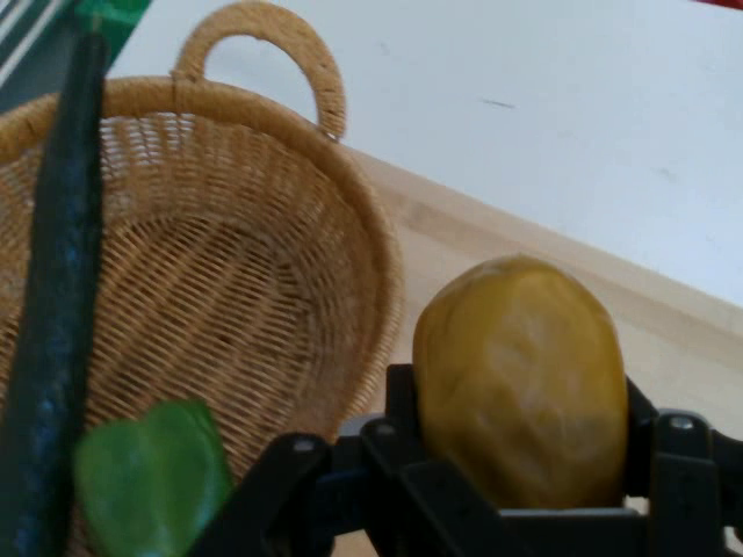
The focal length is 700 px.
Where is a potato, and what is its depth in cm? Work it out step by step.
Position in the image: (524, 382)
Opposite edges: (415, 387), (624, 378)
Span in the image = sqrt((624 - 415)^2 + (387 - 378)^2) = 209 px
True span ≈ 4.5 cm
Depth = focal length * true span / span in the image = 700 * 4.5 / 209 = 15.1 cm
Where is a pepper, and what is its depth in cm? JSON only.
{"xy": [152, 476], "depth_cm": 30.4}
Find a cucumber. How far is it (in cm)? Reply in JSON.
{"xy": [58, 303], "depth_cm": 35.5}
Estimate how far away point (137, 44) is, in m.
0.542
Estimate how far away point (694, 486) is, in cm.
11.1
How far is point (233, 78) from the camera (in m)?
0.531
